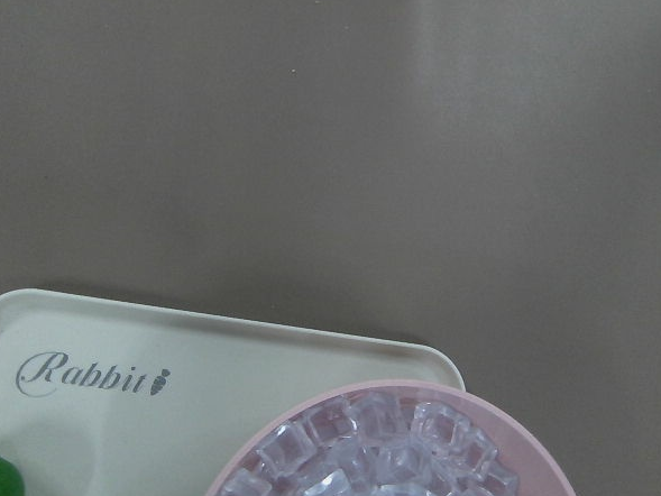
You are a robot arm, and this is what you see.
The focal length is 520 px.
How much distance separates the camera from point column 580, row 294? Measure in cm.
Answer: 38.4 centimeters
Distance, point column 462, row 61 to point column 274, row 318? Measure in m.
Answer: 0.241 meters
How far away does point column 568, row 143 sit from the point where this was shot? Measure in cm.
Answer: 40.3 centimeters
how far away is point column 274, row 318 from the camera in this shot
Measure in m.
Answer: 0.347 meters
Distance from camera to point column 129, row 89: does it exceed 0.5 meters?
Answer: no
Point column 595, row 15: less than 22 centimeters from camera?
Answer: no
